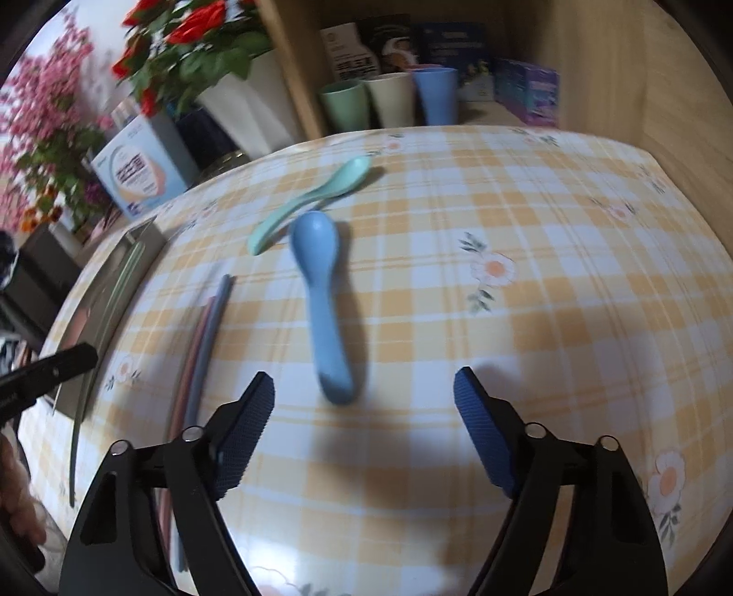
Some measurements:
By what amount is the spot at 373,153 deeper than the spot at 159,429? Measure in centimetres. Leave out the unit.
16
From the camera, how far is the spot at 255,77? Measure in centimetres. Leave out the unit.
28
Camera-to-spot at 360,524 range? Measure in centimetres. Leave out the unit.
10
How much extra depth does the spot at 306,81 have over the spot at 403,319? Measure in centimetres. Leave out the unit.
13
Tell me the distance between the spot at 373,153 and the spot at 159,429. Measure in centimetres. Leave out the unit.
35
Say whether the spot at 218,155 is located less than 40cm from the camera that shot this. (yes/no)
No
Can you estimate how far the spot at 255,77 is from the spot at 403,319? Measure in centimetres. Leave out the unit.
39
